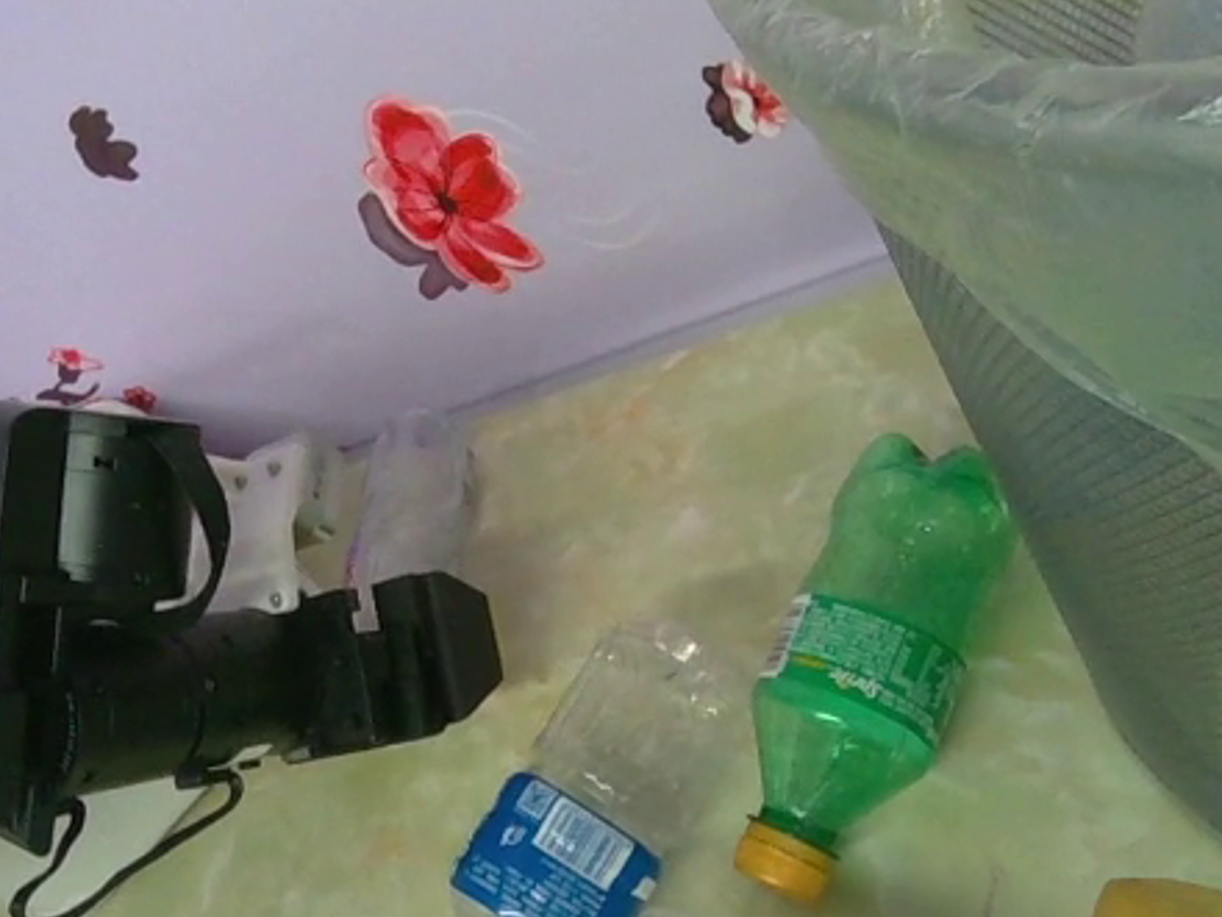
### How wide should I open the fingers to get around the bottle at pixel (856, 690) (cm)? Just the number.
5.8

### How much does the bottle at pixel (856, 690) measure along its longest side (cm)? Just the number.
15.8

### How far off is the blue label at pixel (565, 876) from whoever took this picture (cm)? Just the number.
35.5

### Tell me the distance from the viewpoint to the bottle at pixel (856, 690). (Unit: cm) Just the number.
34.2

